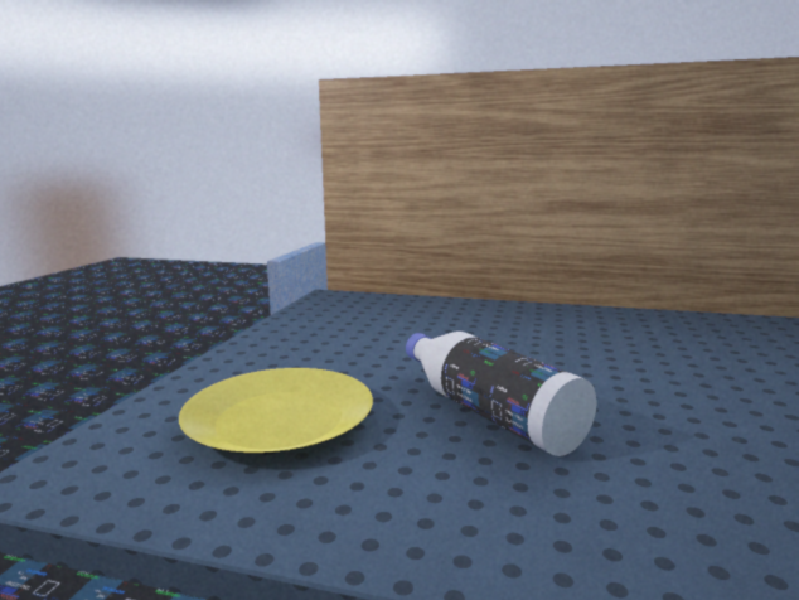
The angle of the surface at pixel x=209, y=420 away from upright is 64°.
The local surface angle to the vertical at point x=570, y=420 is 0°.
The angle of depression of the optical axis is 15°.
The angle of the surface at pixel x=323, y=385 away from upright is 63°.
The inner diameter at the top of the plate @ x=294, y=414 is 175 millimeters.
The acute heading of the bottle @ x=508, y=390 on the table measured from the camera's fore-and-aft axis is 34°.
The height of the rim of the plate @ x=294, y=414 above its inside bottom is 15 millimeters.
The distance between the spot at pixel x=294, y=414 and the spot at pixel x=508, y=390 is 206 millimeters.
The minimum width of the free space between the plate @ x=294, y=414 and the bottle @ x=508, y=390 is 62 millimeters.
